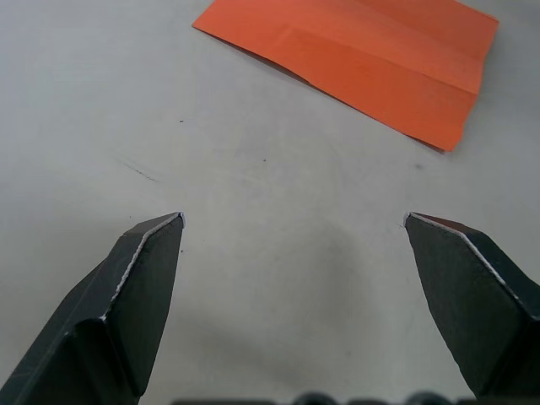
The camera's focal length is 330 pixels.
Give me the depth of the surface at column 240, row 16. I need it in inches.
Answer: Somewhere near 6.7 in.
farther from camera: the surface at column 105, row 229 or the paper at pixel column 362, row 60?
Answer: Looks like the paper at pixel column 362, row 60.
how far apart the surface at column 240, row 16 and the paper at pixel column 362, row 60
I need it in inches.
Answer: It's about 2.7 in.
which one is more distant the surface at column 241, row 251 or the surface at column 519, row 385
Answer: The farther one is the surface at column 241, row 251.
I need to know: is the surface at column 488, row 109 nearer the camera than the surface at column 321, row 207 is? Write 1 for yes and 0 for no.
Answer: 0
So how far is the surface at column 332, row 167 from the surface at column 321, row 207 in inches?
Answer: 0.8 in or so.
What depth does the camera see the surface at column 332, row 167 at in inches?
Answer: I'd say 5.6 in.
